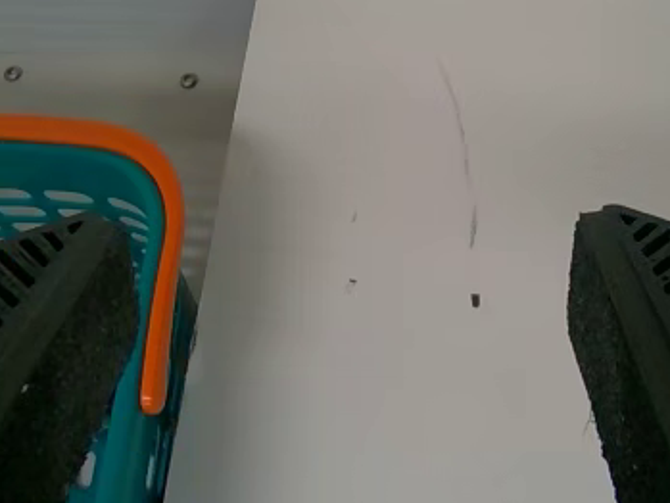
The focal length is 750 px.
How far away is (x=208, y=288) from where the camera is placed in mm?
363

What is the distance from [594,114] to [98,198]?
25.5 centimetres

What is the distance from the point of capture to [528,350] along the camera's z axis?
339 mm

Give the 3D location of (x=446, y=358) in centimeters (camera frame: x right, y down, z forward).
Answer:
(5.1, 4.7, 34.2)

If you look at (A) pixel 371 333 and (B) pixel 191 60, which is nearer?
(A) pixel 371 333

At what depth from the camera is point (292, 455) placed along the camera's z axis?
335mm

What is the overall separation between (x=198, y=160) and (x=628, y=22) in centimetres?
30.7

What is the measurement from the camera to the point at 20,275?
0.107m

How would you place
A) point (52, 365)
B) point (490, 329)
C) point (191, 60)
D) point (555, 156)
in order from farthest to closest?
point (191, 60) → point (555, 156) → point (490, 329) → point (52, 365)

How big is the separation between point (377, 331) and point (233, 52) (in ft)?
0.957

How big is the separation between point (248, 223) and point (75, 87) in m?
0.281

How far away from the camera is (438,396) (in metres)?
0.337

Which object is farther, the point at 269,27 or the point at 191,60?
the point at 191,60

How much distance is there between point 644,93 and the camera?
37.6 cm

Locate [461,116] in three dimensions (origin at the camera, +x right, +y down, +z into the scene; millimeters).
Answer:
(66, -70, 382)

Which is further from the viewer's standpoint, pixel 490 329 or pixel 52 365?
pixel 490 329

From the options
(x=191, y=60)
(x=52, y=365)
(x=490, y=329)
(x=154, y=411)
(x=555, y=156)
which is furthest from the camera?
(x=191, y=60)

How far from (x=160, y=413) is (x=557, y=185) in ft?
0.687

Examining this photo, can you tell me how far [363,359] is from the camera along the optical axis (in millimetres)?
346

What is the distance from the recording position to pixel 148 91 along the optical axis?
57.2 centimetres

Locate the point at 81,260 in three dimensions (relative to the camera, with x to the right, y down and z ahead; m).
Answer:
(-0.035, 0.001, 0.107)

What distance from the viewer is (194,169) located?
54.1 centimetres
